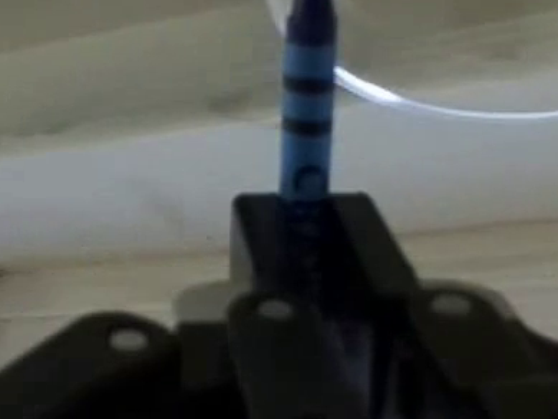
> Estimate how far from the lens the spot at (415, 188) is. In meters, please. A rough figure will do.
0.36
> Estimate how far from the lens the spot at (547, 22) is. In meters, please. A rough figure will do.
0.26
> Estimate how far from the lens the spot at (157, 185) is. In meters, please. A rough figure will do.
0.37
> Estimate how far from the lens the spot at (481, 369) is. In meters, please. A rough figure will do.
0.12
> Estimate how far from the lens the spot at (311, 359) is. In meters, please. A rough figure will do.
0.11
